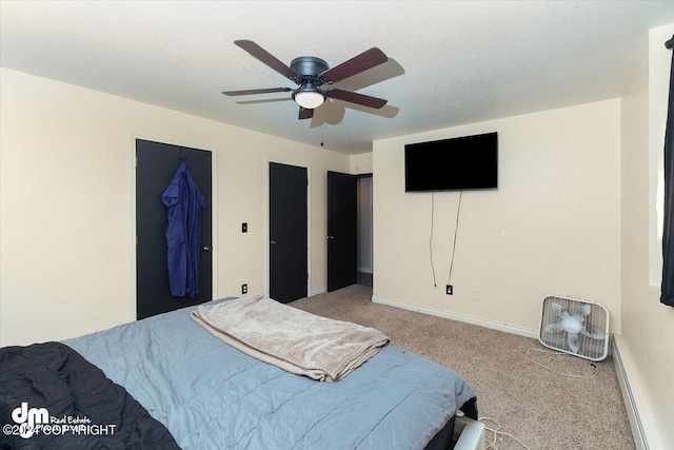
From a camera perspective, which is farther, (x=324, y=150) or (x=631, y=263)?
(x=324, y=150)

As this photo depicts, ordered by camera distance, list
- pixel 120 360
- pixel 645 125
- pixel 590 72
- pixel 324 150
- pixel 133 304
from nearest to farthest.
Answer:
1. pixel 120 360
2. pixel 645 125
3. pixel 590 72
4. pixel 133 304
5. pixel 324 150

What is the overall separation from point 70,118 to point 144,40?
49.7 inches

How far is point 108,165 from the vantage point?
2.72m

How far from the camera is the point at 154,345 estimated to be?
1593 mm

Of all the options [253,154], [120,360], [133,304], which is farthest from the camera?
[253,154]

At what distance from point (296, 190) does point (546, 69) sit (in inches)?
122

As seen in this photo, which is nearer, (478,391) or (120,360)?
(120,360)

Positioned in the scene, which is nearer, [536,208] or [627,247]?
[627,247]

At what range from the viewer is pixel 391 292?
4281 millimetres

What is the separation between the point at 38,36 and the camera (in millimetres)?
1798

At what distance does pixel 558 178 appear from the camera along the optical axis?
9.88 ft

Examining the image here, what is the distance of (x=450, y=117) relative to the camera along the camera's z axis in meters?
3.28

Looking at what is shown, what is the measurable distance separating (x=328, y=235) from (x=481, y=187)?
2.37m

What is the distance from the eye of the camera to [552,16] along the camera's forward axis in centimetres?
160

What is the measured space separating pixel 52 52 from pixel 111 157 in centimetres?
93

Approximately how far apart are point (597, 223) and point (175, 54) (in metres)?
3.80

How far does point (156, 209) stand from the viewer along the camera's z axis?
3.01m

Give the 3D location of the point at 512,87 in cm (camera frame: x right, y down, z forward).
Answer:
(147, -115, 251)

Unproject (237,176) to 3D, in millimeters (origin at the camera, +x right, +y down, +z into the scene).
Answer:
(-1227, -597, 3691)

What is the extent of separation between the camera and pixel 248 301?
217 cm

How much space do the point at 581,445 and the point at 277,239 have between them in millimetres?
3453

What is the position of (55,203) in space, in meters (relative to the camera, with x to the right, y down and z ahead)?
(-2.30, -0.17, 2.44)
